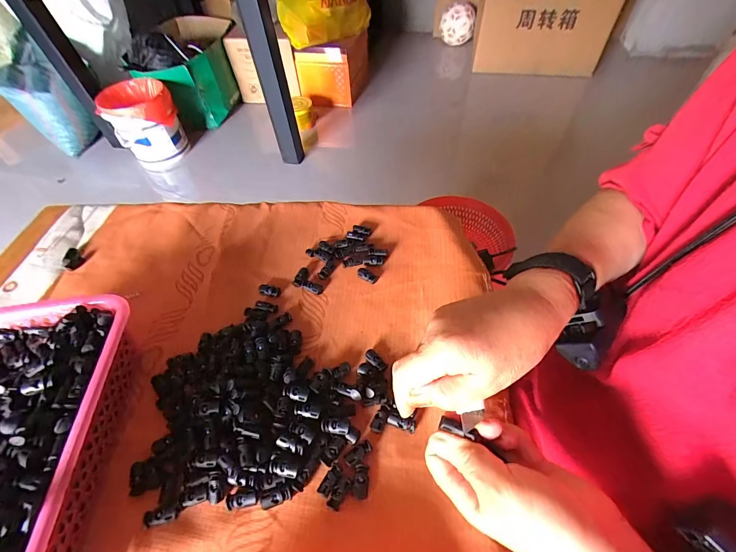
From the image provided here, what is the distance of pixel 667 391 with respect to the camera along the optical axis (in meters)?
0.240

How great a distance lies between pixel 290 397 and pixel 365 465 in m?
0.097

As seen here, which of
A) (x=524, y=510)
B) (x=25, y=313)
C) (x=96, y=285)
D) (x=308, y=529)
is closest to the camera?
(x=524, y=510)

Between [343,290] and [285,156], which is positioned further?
[285,156]

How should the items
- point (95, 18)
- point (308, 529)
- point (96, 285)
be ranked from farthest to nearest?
point (95, 18) > point (96, 285) > point (308, 529)

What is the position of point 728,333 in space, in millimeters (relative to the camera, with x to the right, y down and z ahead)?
(212, 34, 199)

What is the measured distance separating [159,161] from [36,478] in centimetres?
149.3

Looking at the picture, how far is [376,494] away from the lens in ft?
0.975

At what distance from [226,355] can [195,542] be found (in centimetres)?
16.2

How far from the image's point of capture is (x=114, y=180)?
1457 mm

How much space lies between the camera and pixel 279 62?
1.013m

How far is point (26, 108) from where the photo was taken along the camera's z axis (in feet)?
4.547

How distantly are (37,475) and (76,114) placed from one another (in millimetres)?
1794

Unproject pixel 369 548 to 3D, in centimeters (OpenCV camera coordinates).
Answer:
(0.1, 22.0, 27.3)

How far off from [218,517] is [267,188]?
1.585m

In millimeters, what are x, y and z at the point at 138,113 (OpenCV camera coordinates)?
(-854, -605, 1257)

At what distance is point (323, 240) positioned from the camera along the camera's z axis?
0.494 m

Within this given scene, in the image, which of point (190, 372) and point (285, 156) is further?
point (285, 156)

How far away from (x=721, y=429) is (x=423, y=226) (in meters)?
0.360

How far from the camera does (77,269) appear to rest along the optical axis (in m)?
0.486

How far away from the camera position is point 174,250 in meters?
0.499

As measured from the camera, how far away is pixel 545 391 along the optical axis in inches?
12.50

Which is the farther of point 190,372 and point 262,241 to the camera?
point 262,241
